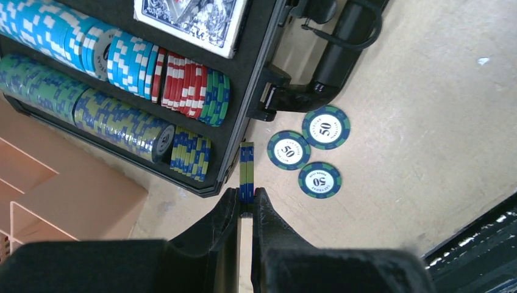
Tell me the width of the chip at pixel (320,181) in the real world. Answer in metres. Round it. 0.04 m
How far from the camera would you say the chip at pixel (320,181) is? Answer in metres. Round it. 0.25 m
